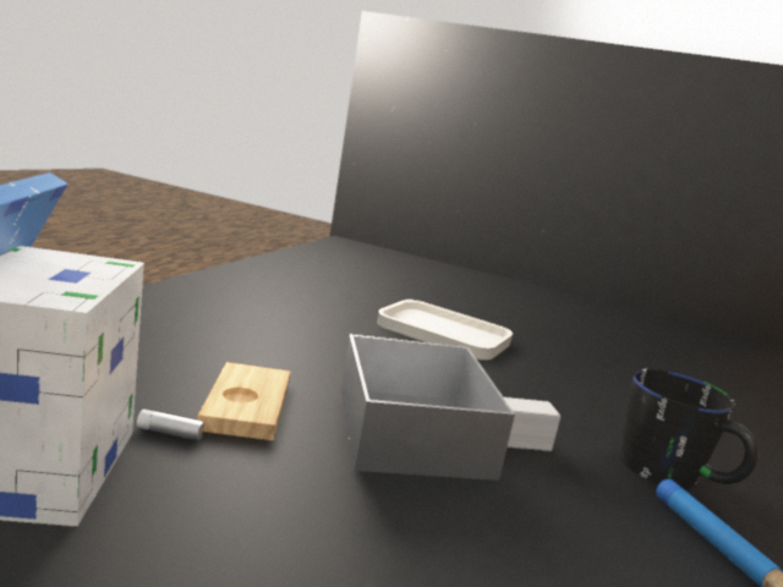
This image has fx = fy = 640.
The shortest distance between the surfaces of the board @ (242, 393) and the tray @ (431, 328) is 0.238 m.
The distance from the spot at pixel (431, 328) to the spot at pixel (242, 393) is 0.349 m.
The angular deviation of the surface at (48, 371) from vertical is 0 degrees.
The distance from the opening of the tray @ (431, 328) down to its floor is 0.012 m.
